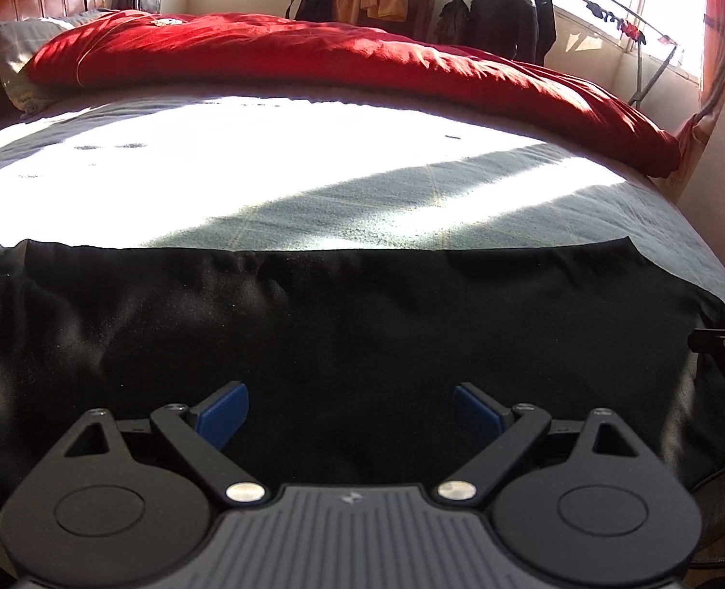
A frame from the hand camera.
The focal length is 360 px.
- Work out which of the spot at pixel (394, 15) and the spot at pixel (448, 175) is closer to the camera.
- The spot at pixel (448, 175).
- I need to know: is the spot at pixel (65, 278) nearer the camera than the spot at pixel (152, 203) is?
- Yes.
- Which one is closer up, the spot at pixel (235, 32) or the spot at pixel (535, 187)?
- The spot at pixel (535, 187).
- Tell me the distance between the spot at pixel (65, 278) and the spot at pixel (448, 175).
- ~39.1 cm.
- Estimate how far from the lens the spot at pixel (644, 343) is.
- ~23.9 cm.
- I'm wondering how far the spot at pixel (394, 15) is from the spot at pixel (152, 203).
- ~169.2 cm.
